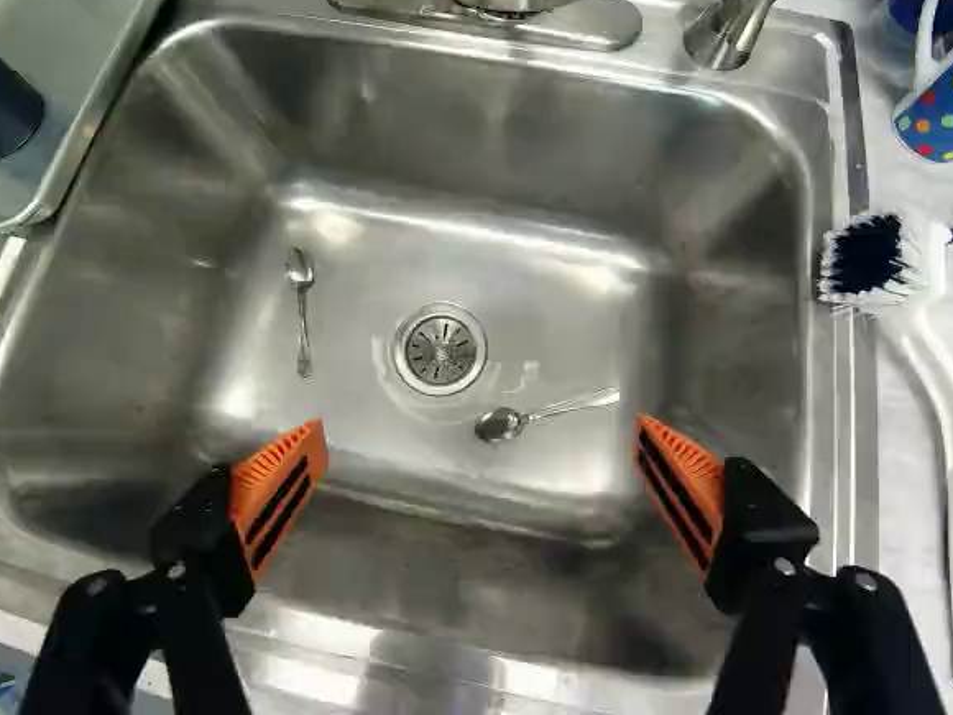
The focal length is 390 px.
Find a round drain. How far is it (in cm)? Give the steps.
Pixel: (441, 344)
Endpoints: (407, 383), (472, 318)
Apparent size = sqrt((472 - 407)^2 + (383 - 318)^2) = 92 px
True size ≈ 11.1 cm
Distance from the camera = focal length * true size / apparent size = 390 * 11.1 / 92 = 47.1 cm
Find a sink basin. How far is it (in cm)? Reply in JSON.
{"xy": [605, 217], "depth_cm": 45.4}
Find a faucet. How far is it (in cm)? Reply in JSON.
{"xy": [722, 33], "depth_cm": 29.5}
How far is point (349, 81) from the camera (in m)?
0.358
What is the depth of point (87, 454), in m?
0.320
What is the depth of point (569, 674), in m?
0.215
